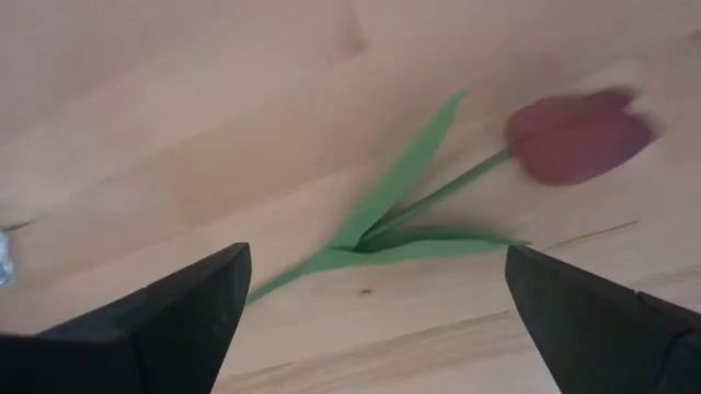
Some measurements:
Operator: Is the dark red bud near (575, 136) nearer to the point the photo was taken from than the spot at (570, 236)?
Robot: yes
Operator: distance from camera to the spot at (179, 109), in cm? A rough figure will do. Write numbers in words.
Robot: eighteen centimetres
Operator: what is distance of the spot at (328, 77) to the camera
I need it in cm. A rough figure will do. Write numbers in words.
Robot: sixteen centimetres
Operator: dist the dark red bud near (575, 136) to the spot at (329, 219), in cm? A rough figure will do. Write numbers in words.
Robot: eleven centimetres
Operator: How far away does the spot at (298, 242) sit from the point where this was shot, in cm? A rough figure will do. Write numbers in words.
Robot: nineteen centimetres
